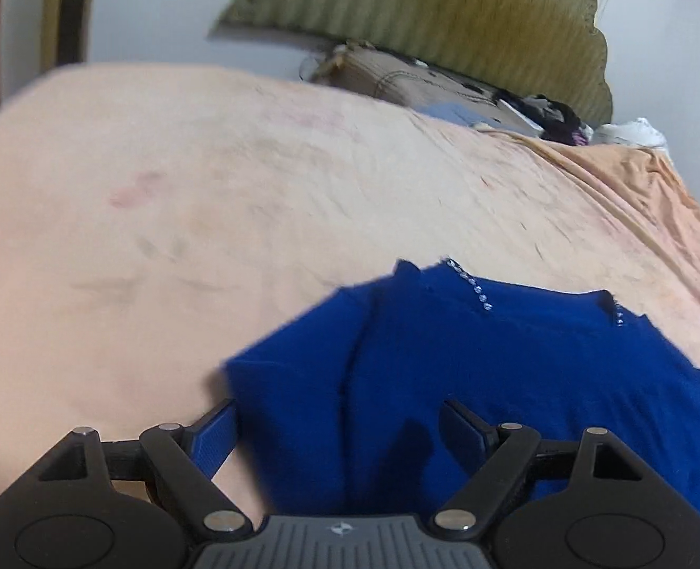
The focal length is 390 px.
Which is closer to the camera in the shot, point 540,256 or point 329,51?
point 540,256

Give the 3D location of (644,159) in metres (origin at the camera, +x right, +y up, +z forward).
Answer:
(0.689, 0.307, 0.697)

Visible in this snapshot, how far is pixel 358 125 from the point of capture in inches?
17.04

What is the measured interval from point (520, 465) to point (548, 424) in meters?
0.139

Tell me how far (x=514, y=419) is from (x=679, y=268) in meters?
0.594

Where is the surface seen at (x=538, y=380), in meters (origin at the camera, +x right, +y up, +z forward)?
(0.116, -0.058, 0.217)

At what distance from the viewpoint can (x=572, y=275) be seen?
13.87 inches

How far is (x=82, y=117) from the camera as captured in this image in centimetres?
28.4

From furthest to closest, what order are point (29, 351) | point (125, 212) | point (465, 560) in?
point (125, 212) > point (29, 351) > point (465, 560)

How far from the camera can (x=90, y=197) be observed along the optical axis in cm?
21.3

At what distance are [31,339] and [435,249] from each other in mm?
266

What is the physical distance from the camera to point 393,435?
0.486ft

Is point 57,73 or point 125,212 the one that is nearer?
point 125,212

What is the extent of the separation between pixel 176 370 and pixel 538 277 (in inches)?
11.67

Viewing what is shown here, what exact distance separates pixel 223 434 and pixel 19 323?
0.407ft

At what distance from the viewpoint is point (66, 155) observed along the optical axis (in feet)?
0.779

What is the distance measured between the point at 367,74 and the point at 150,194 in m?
0.925

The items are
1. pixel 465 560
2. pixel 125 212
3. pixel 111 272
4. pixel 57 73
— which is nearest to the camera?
pixel 465 560

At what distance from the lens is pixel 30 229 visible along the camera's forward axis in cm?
17.8

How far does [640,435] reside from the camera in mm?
209

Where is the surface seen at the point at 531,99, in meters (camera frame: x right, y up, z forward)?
(0.607, 0.633, 1.119)

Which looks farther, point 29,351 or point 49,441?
point 29,351

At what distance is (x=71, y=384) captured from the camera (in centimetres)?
13.1
